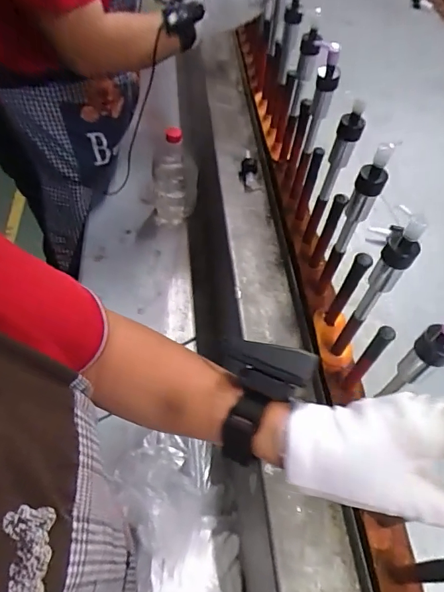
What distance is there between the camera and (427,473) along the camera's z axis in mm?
274

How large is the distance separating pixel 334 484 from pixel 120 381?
0.610 feet

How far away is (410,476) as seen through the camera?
0.271 metres

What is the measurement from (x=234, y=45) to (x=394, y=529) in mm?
1012

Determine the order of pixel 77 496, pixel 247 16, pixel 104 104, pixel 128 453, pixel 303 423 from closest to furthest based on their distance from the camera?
pixel 77 496 → pixel 303 423 → pixel 128 453 → pixel 247 16 → pixel 104 104

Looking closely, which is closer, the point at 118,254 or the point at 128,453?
the point at 128,453

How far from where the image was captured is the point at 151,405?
363 mm

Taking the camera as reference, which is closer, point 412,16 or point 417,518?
point 417,518

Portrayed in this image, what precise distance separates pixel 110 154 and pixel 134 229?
0.159 m

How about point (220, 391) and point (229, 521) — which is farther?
point (229, 521)

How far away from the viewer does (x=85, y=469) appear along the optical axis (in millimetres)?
269

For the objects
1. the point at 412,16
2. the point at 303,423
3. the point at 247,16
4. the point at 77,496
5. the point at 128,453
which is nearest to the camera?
the point at 77,496

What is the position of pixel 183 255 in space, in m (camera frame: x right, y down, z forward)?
(-0.081, -0.087, 0.925)

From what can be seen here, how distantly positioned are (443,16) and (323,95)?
0.812 metres

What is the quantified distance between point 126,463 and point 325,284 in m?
0.379

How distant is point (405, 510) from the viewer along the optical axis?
270 millimetres

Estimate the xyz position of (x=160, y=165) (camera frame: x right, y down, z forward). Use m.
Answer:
(-0.126, -0.264, 0.884)

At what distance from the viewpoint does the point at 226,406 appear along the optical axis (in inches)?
13.12

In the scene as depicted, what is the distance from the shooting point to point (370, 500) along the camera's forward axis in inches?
10.96

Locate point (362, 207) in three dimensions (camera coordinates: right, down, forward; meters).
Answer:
(0.155, -0.097, 0.479)

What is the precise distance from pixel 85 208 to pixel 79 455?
75.1cm

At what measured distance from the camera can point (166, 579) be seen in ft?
1.888

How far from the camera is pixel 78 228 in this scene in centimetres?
96.9
